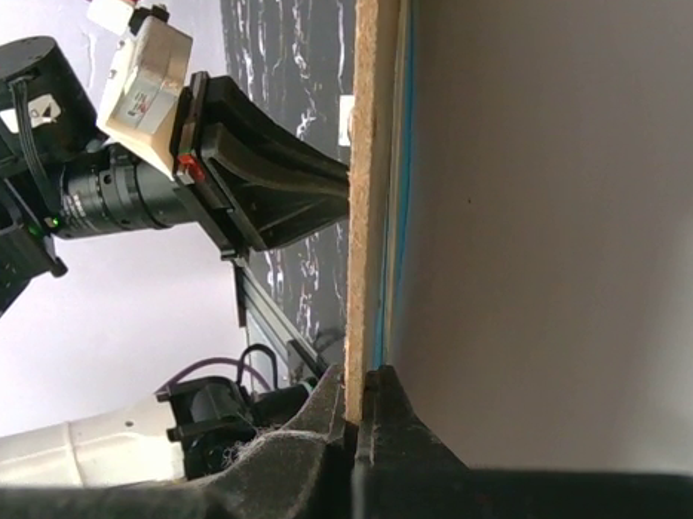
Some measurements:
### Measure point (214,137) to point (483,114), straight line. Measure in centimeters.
14.5

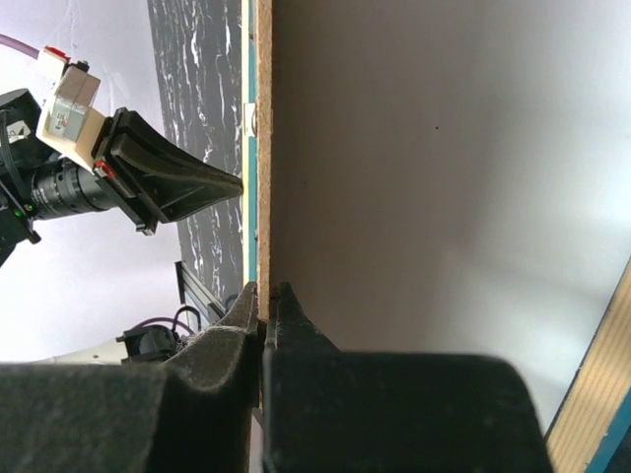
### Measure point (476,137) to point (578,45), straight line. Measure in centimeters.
5.2

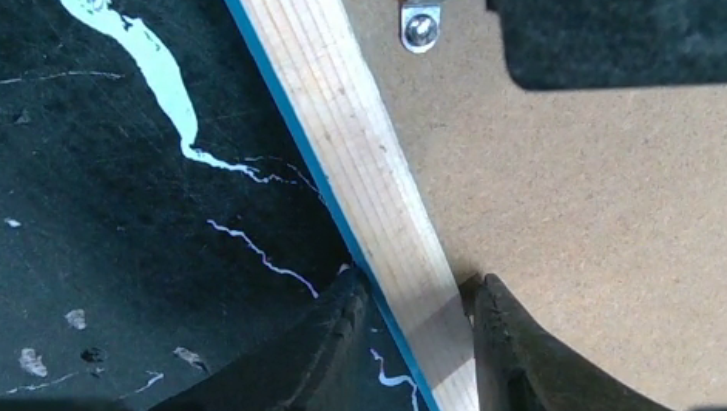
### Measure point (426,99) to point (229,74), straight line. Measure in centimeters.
3.6

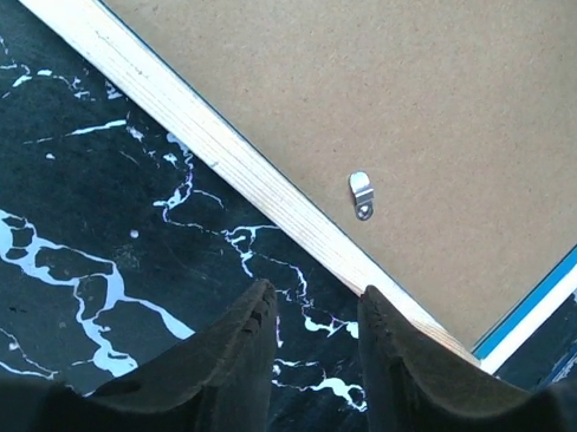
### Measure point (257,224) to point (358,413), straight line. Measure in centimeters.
13.3

